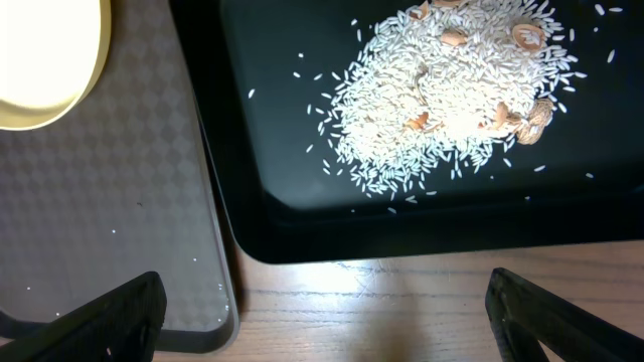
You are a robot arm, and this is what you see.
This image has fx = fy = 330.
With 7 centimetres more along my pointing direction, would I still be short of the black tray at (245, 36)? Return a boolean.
True

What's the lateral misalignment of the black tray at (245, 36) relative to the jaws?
1.9 inches to the left.

